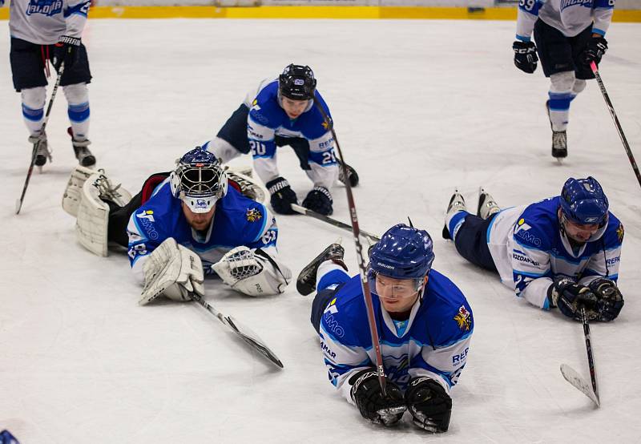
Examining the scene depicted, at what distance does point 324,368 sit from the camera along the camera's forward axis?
662cm

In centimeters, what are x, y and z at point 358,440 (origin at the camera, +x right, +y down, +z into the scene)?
(12, 69, 560)

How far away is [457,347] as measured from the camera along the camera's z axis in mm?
5754

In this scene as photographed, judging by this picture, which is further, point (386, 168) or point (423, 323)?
point (386, 168)

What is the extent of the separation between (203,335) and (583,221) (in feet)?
5.24

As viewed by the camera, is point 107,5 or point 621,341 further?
point 107,5

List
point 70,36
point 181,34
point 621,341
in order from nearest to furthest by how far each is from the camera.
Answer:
point 621,341
point 70,36
point 181,34

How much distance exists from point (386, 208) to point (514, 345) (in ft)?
11.9

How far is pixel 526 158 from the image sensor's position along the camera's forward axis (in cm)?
1306

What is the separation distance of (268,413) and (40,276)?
2.71 m

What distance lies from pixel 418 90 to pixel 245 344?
1059 cm

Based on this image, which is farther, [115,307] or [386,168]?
[386,168]

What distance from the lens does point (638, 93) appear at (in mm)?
17500

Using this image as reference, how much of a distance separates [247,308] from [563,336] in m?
1.39

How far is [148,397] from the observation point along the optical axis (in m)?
6.12

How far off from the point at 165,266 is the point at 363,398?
2.19 m

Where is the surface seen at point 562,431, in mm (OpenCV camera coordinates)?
(787, 681, 5746)

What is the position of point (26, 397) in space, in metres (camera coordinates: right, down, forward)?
(-1.01, 0.60, 6.08)

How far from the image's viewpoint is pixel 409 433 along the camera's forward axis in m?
5.68

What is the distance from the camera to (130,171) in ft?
39.7

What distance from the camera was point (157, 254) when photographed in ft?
25.2

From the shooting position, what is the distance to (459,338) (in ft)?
18.7

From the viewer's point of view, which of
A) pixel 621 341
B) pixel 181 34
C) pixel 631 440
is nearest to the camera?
pixel 631 440
